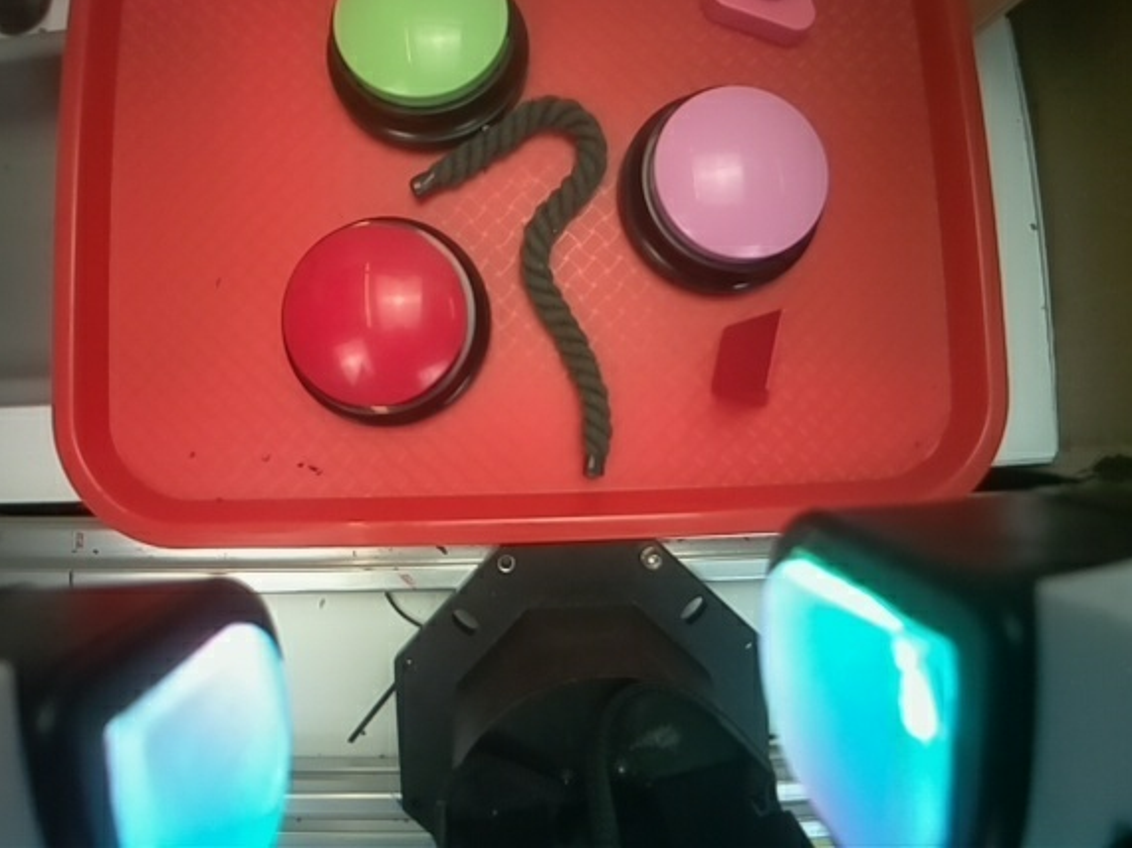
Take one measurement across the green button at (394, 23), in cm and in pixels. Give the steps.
True span ≈ 6.9 cm
Edge pixels: (334, 23), (506, 23)
Span in pixels = 506 − 334 = 172 px
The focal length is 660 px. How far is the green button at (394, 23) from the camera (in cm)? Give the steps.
Depth = focal length × true span / span in pixels = 660 × 6.9 / 172 = 26.5 cm
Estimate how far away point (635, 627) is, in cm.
24.3
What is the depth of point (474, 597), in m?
0.263
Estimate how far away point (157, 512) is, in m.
0.268
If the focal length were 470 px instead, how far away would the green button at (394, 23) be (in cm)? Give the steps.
Depth = focal length × true span / span in pixels = 470 × 6.9 / 172 = 18.9 cm
